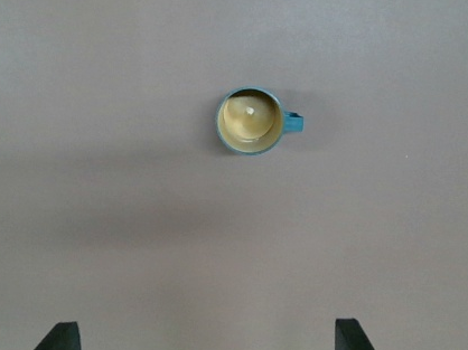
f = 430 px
How wide is the cup where the fingers would close on it? Give it in m.

Close to 0.092 m.

